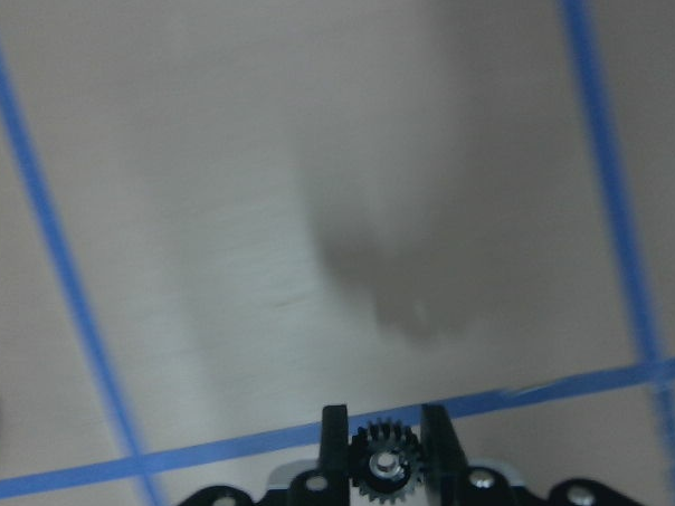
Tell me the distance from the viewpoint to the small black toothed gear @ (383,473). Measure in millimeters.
About 123 millimeters.
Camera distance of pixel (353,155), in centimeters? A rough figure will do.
About 21 centimeters.
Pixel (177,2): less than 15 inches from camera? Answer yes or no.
Yes.
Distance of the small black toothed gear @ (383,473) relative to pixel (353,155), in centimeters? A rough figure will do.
About 13 centimeters.
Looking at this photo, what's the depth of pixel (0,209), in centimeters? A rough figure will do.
About 22 centimeters.
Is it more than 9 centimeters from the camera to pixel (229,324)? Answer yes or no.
Yes.
